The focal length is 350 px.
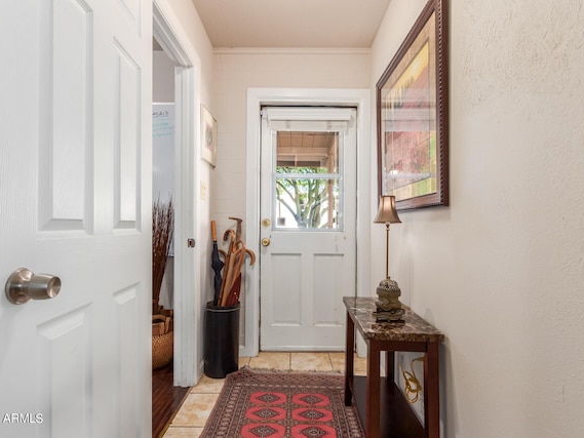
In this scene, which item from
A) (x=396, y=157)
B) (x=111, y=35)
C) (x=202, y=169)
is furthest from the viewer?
(x=202, y=169)

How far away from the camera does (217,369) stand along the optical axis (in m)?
2.35

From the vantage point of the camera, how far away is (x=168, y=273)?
112 inches

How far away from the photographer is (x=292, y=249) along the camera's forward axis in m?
2.85

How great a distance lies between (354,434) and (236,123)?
2.22 m

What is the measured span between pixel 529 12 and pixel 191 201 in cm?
188

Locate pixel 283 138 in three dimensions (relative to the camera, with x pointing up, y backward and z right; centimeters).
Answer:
(66, -288, -7)

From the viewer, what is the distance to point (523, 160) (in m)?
0.92

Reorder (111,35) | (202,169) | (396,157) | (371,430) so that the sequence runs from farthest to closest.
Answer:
(202,169)
(396,157)
(371,430)
(111,35)

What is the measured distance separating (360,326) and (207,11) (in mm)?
2140

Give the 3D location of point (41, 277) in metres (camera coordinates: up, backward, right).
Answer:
(-0.11, -0.69, -0.48)

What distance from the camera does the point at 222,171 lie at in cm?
276

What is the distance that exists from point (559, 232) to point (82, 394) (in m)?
1.22

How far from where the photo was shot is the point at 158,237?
8.64ft

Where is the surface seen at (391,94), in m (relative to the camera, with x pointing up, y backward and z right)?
(0.75, -2.10, 0.60)

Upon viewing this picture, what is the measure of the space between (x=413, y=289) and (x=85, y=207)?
4.88 feet

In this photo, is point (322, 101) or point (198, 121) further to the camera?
point (322, 101)

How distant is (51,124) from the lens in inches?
30.8

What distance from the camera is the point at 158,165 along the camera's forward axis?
277 cm

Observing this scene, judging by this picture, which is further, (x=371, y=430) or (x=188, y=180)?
(x=188, y=180)

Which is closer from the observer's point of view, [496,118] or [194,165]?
[496,118]

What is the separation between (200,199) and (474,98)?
174cm

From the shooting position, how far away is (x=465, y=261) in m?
1.24
